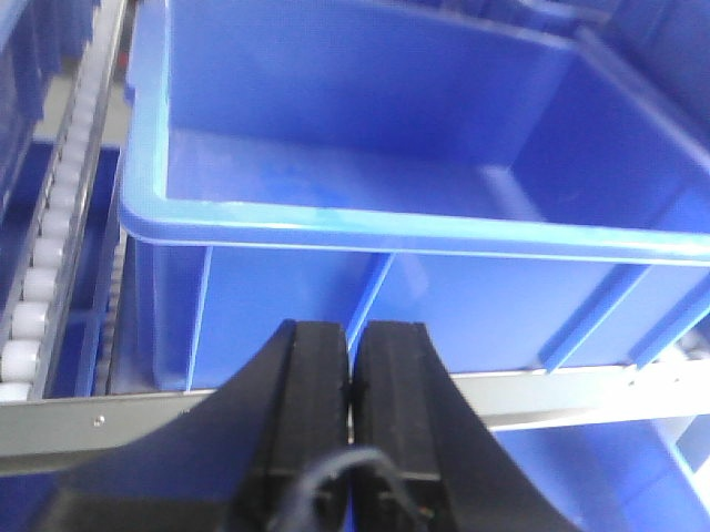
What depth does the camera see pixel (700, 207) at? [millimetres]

Approximately 479mm

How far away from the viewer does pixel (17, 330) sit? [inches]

Approximately 15.9in

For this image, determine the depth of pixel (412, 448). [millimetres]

Approximately 75mm

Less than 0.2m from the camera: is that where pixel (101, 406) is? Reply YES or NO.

NO

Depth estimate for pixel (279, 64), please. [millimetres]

Approximately 549mm

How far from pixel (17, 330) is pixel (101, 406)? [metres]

Approximately 0.109m

